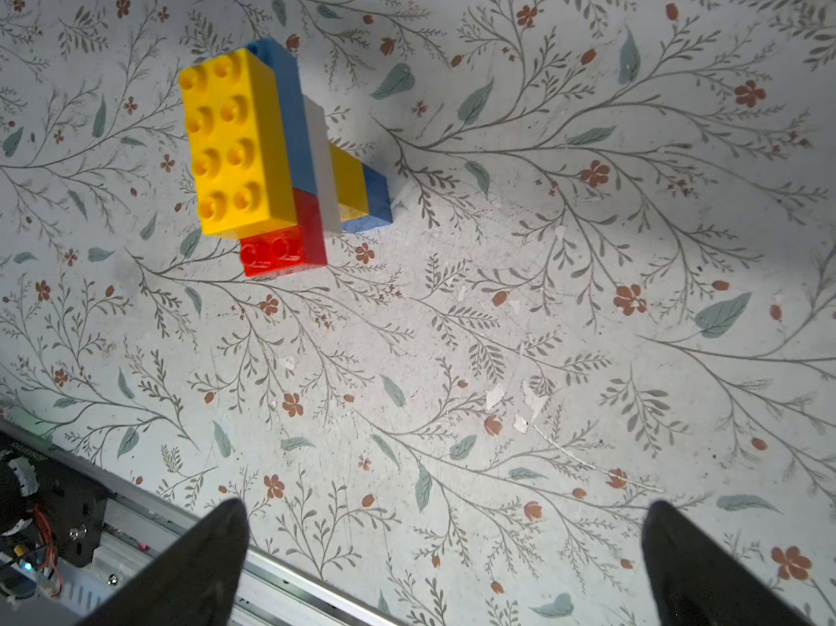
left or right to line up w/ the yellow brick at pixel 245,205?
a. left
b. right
a
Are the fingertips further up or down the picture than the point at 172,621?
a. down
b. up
b
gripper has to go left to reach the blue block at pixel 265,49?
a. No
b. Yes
b
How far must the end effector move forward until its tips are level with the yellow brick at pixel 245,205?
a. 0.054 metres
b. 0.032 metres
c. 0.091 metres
c
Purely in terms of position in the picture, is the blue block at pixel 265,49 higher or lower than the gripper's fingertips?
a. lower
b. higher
b
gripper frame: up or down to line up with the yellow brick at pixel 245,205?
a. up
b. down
a
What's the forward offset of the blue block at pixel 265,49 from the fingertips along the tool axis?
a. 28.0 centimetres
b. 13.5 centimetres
b
